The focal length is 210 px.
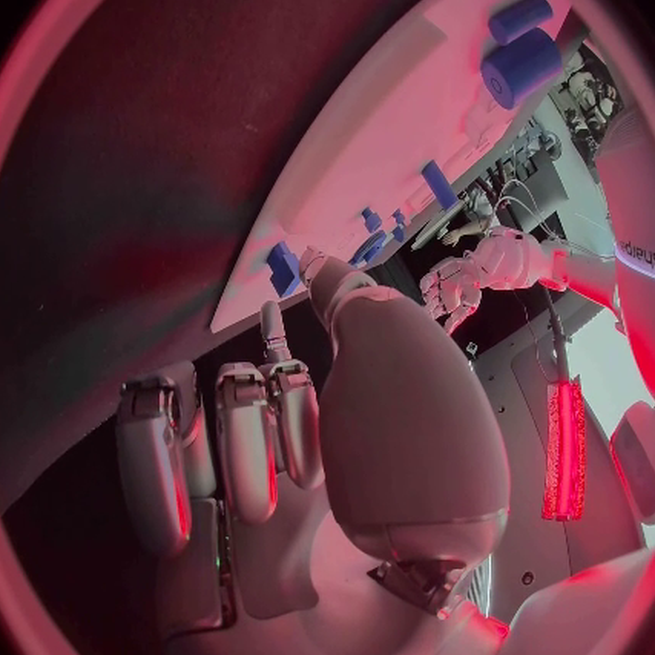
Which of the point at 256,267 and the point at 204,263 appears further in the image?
the point at 256,267

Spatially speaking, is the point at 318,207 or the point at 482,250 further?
the point at 482,250

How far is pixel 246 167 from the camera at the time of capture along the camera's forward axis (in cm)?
7.8

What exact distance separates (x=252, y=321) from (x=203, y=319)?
0.095 meters

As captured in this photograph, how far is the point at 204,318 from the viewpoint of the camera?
0.155 metres

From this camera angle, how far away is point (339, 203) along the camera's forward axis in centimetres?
11.8

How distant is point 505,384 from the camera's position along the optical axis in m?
2.075

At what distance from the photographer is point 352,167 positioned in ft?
0.304

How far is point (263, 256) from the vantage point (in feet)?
0.453

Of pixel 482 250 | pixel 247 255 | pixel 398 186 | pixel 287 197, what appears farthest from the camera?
pixel 482 250

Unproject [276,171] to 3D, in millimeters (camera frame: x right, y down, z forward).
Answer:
(-25, -63, 92)

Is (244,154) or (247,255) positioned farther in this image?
(247,255)

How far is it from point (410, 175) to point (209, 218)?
0.153m

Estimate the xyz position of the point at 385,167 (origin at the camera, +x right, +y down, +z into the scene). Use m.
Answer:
(0.036, -0.081, 0.113)

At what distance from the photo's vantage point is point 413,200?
245 millimetres

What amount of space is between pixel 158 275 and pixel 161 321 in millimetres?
39

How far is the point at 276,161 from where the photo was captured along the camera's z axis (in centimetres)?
8.7

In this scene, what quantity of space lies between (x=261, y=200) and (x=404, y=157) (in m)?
0.093

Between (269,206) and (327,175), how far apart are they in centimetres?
3.4

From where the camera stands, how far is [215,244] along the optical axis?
0.334 ft

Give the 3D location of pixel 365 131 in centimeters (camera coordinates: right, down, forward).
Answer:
(1.6, -6.8, 7.4)

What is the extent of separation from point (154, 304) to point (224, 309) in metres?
0.064

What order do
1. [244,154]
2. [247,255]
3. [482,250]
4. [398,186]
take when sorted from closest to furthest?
[244,154], [247,255], [398,186], [482,250]
